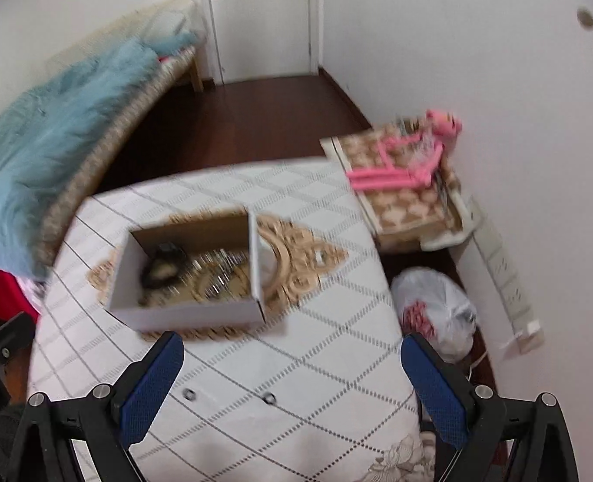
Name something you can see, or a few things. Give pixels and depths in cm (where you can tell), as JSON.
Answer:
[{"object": "black bracelet", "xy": [161, 267]}, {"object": "ornate gold tray", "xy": [294, 258], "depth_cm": 36.2}, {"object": "plastic bag", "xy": [437, 306], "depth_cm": 59.3}, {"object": "small ring", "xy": [190, 393]}, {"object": "white cardboard box", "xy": [190, 310], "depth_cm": 25.4}, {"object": "white diamond-patterned cloth", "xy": [294, 463], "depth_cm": 20.4}]

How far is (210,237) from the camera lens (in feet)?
1.127

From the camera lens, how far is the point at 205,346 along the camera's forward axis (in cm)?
28.7

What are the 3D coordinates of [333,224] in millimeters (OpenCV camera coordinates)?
(56, -25, 398)

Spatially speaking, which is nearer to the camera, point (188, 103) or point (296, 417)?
point (296, 417)

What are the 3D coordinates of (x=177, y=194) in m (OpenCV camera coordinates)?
(-0.218, -0.088, 0.453)

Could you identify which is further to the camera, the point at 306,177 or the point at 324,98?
the point at 324,98

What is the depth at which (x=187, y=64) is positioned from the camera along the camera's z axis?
4.662 ft

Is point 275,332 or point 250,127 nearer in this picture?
point 275,332

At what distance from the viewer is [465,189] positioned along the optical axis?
2.197ft

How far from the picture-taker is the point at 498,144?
19.38 inches

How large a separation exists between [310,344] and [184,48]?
199.7 cm

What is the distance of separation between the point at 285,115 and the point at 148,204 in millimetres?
1352

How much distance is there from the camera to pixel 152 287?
1.078 ft

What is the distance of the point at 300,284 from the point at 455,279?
660 millimetres

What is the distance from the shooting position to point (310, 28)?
1.753 meters

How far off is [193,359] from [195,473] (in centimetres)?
14.0

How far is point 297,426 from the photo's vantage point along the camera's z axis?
0.757ft
